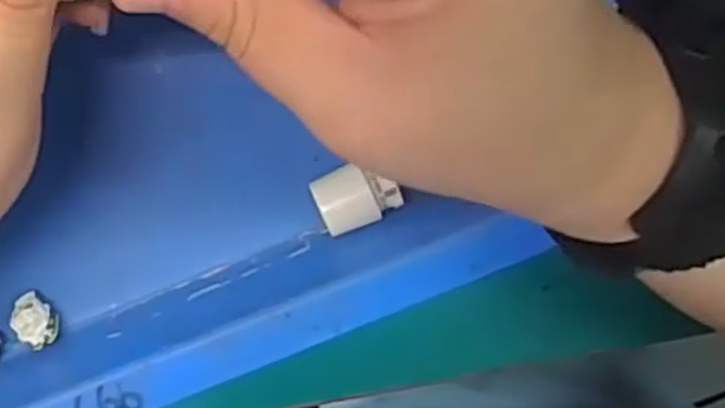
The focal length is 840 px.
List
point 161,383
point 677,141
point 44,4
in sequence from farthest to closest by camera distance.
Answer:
point 161,383 → point 677,141 → point 44,4

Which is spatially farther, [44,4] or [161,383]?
[161,383]

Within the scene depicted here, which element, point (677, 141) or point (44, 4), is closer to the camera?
point (44, 4)

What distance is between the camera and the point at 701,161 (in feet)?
0.656

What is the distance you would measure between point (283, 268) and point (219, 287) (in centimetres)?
2.3

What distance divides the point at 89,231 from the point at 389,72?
169 mm

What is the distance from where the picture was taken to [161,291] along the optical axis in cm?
29.3

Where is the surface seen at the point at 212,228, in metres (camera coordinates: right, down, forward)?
(-0.055, 0.009, 0.301)

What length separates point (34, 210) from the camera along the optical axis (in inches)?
11.23

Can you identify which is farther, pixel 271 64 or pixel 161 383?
pixel 161 383

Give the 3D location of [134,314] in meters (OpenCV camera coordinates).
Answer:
(-0.079, 0.038, 0.287)

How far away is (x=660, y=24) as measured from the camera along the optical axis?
0.204 meters

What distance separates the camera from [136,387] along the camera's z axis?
25.9 centimetres

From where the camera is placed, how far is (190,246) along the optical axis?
301 millimetres

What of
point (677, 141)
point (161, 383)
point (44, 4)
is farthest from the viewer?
point (161, 383)

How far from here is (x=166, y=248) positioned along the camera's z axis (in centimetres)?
30.0

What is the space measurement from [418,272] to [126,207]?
0.348ft

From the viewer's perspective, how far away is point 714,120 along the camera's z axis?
0.208 meters

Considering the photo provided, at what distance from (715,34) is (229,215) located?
0.165 m

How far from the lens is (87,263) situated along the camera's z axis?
29.3 centimetres

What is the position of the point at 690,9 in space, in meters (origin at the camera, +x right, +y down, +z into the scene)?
(0.070, -0.043, 0.195)

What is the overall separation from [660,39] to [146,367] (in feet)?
0.559

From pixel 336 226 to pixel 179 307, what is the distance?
59mm
